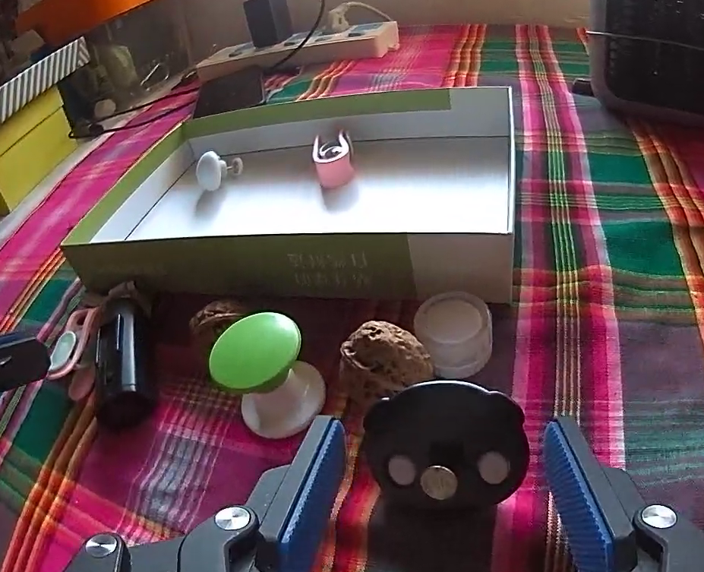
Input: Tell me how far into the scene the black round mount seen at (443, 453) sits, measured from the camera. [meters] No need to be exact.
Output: 0.12 m.
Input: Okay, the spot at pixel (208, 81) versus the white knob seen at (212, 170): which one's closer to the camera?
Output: The white knob seen at (212, 170).
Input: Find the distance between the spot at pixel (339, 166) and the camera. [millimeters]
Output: 261 mm.
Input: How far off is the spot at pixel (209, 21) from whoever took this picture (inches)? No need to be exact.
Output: 25 in.
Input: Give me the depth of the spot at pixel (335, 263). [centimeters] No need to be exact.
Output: 18 cm.
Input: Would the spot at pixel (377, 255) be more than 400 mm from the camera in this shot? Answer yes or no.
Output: No.
